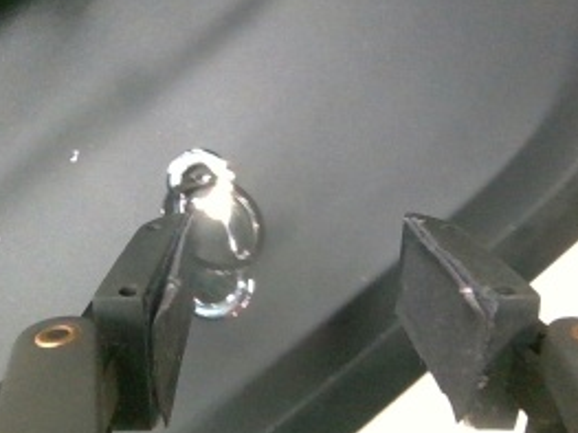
1. Depth to the spot at pixel <405, 157>, please.
0.152 m
2. Quick one: the spot at pixel <563, 154> or the spot at pixel <113, 238>, which is farther out from the camera?
The spot at pixel <563, 154>
3. How far into the scene is the small shiny silver metal bauble at <218, 225>, counting from the camera?
0.141 m
4. If I'm looking through this camera, how far away is the spot at pixel <20, 190>?
0.132 m
